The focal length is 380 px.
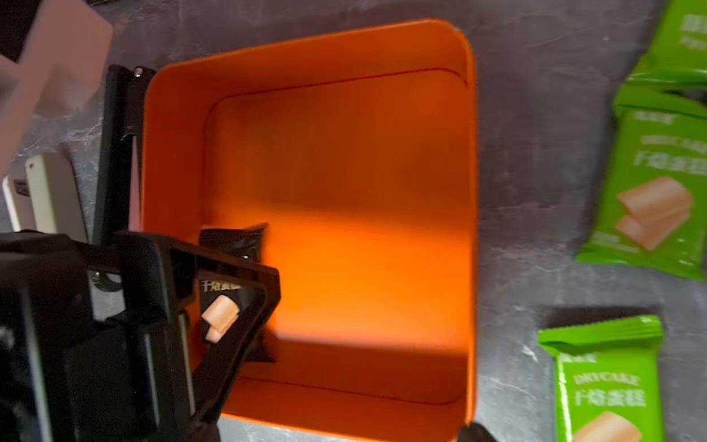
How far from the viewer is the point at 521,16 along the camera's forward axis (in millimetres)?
224

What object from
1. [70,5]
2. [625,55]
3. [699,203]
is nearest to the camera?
[70,5]

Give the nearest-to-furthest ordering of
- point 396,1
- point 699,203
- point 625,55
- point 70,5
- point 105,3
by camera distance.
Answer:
point 70,5 < point 699,203 < point 625,55 < point 396,1 < point 105,3

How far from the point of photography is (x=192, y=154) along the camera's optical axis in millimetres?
260

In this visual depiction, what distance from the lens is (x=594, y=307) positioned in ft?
0.679

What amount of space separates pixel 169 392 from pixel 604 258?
0.659ft

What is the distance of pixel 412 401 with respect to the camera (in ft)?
0.743

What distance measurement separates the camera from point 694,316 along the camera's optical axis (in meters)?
0.196

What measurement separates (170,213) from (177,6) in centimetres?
16.0

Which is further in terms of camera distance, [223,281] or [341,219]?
[341,219]

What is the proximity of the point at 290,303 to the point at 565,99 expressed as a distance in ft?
0.642

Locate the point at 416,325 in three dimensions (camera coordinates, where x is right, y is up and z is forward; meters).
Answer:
(0.036, -0.058, 0.228)

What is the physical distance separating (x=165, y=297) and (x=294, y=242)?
0.153 m

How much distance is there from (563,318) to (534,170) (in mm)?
76

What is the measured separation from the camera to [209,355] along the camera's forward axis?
0.446ft

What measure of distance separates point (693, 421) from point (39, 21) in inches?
12.00

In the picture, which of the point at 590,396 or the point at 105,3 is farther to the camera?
the point at 105,3

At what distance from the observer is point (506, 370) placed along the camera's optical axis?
0.216m

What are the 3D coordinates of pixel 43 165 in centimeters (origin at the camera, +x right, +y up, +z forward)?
(-24.5, 4.0, 28.8)

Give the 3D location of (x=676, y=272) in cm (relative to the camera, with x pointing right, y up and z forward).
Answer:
(15.1, -2.3, 18.8)

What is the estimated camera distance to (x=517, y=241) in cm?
21.8

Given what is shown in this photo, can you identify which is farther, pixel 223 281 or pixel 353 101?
pixel 353 101

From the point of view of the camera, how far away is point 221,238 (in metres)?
0.259
